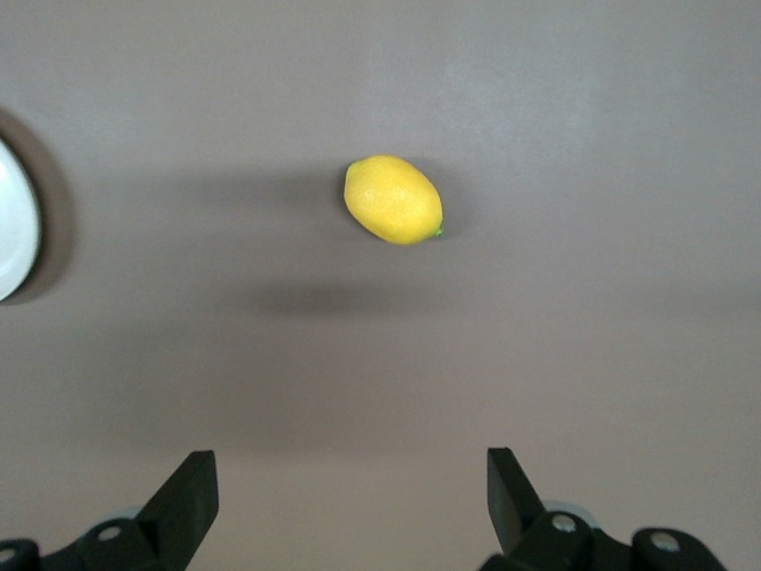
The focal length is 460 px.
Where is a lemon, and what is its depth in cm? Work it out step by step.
Position in the image: (389, 196)
Edge pixels: (378, 156), (407, 244)
Apparent span = sqrt((407 - 378)**2 + (244 - 156)**2) = 93 px
Physical span ~ 7.3 cm
Depth = focal length * physical span / apparent span = 460 * 7.3 / 93 = 36.1 cm
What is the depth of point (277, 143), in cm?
40.7
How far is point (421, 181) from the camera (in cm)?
36.4
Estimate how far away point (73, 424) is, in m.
0.49
